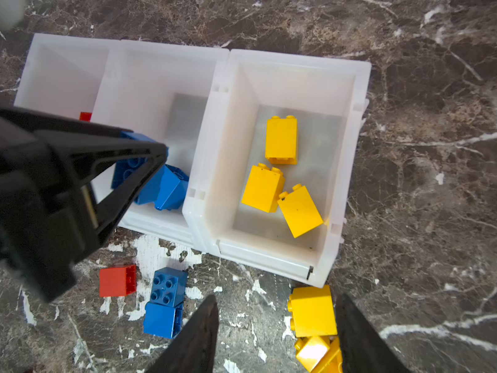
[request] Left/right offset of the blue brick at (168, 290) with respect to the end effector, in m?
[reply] Approximately 0.120 m left.
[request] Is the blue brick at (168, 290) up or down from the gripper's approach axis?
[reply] In the gripper's own frame, pointing straight at the blue brick at (168, 290) requires the gripper to move down.
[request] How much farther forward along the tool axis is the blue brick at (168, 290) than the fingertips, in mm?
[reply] The blue brick at (168, 290): 103 mm.
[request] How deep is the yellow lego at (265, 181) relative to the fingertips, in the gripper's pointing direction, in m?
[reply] 0.131 m from the fingertips.
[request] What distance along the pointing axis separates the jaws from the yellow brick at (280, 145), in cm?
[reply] I'd say 14.7 cm.
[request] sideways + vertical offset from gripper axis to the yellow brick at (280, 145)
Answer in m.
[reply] Move the gripper 0.007 m right and 0.026 m up.
